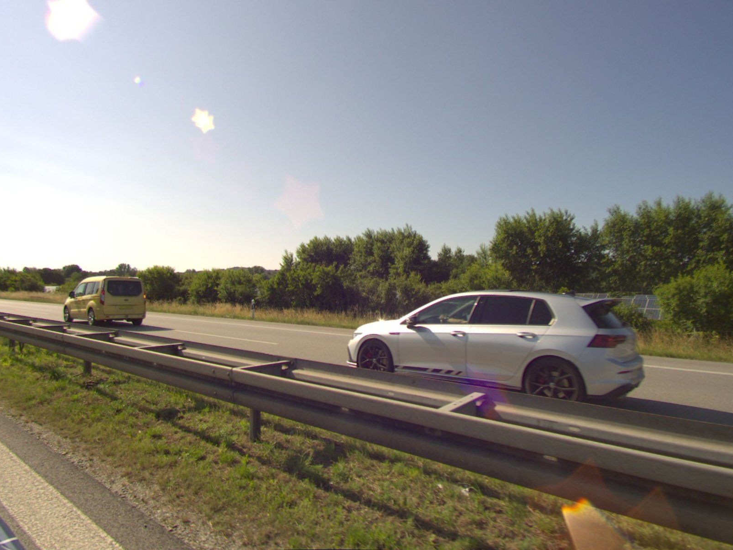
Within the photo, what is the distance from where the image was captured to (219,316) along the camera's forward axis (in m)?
24.9

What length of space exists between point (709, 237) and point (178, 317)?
64.8 meters

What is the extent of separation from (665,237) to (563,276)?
14.2 m

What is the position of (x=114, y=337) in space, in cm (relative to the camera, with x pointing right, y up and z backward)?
(-753, -182, -1311)

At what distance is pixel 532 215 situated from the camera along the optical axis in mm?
76268

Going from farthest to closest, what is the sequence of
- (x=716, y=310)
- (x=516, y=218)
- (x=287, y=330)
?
(x=516, y=218)
(x=716, y=310)
(x=287, y=330)

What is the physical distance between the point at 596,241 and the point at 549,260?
7207 mm

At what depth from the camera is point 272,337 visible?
1468 centimetres

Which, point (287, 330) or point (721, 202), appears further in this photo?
point (721, 202)

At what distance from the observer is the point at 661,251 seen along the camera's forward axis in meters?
63.3

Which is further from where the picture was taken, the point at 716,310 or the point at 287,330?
the point at 716,310

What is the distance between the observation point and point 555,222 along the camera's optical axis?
238ft

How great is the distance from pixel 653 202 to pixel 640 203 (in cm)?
330

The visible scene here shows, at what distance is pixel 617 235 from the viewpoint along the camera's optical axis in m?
66.8

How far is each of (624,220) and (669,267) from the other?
8.53 m

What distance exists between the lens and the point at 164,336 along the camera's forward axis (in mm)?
13649

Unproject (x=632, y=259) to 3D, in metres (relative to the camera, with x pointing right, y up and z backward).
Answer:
(36.54, 2.13, -66.13)

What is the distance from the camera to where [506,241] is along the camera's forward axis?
77.0 m

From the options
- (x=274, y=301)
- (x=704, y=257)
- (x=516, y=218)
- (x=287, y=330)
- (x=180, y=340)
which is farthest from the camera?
(x=516, y=218)

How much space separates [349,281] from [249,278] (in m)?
13.4

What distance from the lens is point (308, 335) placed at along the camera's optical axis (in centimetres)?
1519

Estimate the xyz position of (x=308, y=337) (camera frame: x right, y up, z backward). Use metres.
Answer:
(-1.90, -1.95, -14.54)

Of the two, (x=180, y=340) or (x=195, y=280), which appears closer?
(x=180, y=340)
